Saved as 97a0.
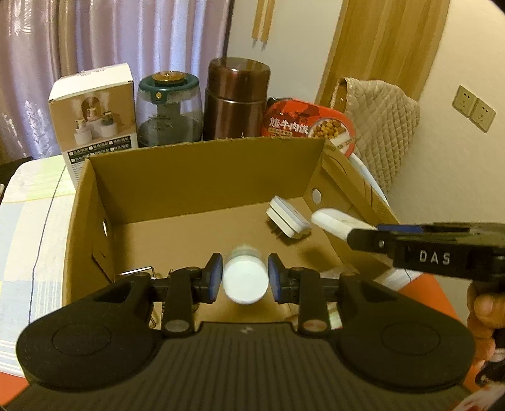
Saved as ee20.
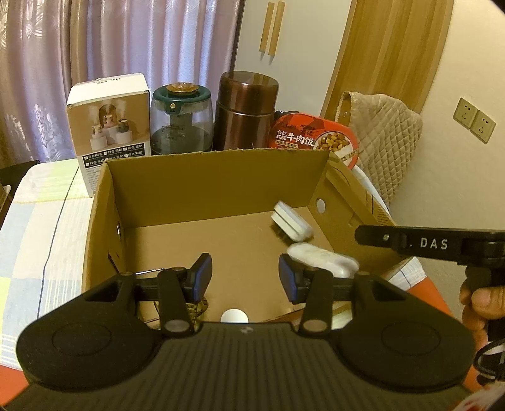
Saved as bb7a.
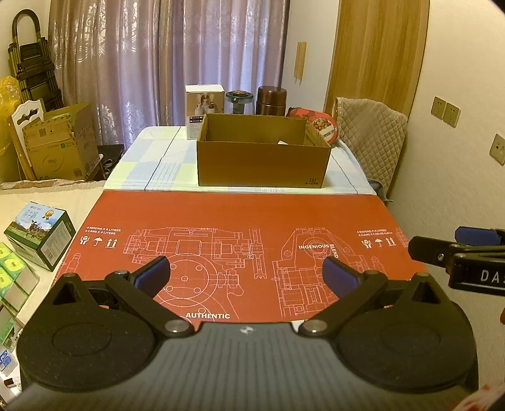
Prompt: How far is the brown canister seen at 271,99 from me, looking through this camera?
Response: approximately 30.5 inches

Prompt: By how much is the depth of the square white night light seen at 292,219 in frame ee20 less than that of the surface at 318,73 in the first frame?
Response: 6.8 inches

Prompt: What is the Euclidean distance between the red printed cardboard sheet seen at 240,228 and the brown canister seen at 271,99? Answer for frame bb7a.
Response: approximately 20.0 inches

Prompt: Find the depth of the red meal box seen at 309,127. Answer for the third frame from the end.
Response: approximately 17.6 inches

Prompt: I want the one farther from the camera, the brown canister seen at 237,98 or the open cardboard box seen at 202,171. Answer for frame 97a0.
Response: the brown canister

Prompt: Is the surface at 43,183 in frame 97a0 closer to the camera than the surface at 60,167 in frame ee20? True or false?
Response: true

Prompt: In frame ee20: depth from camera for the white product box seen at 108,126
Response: approximately 11.8 inches

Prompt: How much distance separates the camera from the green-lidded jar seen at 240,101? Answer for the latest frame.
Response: approximately 30.3 inches

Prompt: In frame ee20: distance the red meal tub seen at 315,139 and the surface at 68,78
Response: approximately 47.6 inches

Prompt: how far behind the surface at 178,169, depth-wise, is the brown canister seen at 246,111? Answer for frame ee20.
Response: approximately 3.8 inches

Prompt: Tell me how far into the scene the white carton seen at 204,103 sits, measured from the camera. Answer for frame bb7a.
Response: approximately 29.2 inches

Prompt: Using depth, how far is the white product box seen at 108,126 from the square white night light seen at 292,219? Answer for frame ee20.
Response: approximately 12.2 inches

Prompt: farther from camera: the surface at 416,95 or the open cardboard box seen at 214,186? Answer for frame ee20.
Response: the surface at 416,95

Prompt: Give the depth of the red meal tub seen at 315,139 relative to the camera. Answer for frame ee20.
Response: approximately 18.6 inches

